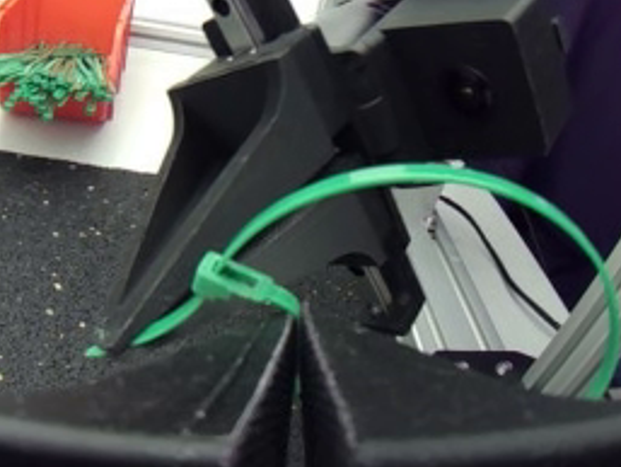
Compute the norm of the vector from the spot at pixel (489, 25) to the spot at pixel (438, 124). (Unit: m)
roughly 0.04m
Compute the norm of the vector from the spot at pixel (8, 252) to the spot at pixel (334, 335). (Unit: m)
roughly 0.37m
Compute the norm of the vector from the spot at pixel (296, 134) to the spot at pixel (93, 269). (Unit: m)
roughly 0.31m
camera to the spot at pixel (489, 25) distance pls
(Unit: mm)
roughly 126mm
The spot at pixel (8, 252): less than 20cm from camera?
nope
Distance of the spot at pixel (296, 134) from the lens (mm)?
roughly 134mm
